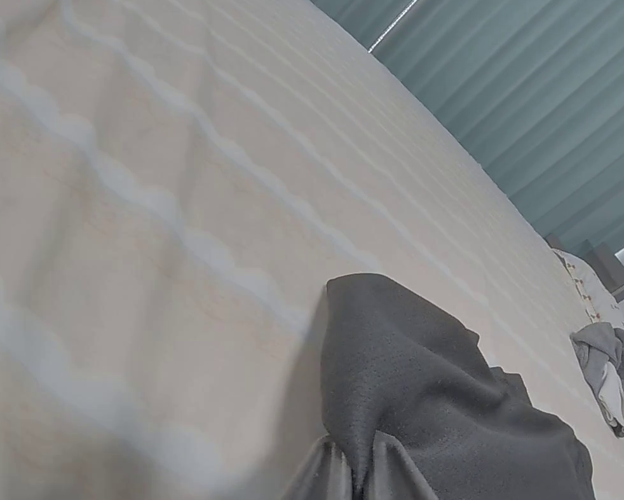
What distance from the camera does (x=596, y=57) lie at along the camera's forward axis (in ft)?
3.322

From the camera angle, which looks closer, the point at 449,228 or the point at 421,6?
the point at 449,228

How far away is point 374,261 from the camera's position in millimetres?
224

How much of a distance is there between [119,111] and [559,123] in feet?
5.626

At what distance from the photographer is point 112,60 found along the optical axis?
0.562ft

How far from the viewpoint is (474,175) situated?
2.759ft

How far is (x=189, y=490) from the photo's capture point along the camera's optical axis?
0.082 meters

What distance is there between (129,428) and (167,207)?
0.301 feet

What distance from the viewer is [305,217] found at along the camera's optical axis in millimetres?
204

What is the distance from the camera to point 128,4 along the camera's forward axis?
222 millimetres

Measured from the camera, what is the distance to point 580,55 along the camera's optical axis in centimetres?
104.1

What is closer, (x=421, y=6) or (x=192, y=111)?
(x=192, y=111)

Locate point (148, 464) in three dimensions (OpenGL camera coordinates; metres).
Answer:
(-0.049, -0.061, -0.080)

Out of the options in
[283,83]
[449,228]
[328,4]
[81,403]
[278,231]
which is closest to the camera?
[81,403]

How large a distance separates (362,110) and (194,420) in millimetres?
444

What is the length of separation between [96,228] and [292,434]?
0.349 feet

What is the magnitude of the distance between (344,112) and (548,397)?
1.341 ft

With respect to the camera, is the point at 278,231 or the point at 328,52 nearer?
the point at 278,231

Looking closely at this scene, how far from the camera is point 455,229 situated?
392mm

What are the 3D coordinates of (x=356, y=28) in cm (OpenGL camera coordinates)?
(17.3, 99.3, -132.2)

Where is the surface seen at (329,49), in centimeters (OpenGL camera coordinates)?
(2.6, 40.2, -60.8)

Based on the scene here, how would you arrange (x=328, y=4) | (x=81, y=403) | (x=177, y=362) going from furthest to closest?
(x=328, y=4)
(x=177, y=362)
(x=81, y=403)

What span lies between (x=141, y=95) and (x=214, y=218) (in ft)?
0.297
